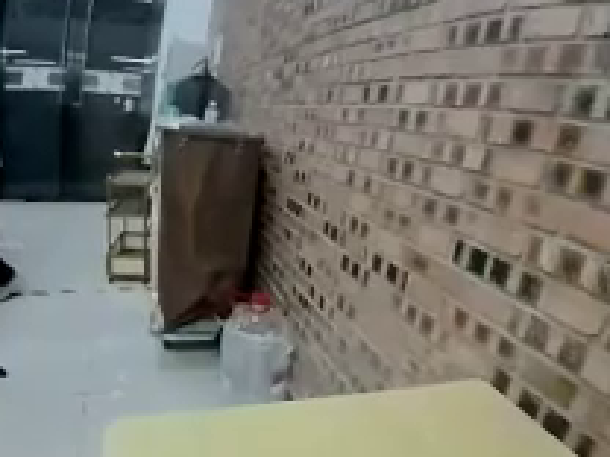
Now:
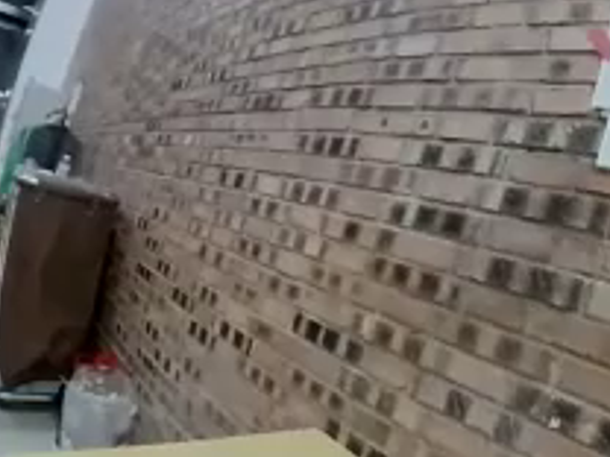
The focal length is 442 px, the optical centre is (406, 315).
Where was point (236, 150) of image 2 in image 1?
[376, 61]
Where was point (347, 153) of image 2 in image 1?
[509, 37]
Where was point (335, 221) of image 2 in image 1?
[501, 122]
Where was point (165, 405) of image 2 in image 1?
[321, 344]
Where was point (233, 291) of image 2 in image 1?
[384, 219]
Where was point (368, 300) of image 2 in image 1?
[548, 220]
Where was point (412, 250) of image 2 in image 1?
[606, 150]
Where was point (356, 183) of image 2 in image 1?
[524, 71]
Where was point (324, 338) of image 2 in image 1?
[491, 270]
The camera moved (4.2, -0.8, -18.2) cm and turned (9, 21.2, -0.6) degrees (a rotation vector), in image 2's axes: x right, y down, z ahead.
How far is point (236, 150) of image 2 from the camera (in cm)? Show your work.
Same point in image 1: (376, 61)
Lens distortion: too large to triangulate
Depth ≈ 127.5 cm
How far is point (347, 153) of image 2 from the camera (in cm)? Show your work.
Same point in image 1: (509, 37)
Lens distortion: too large to triangulate
Depth ≈ 97.1 cm
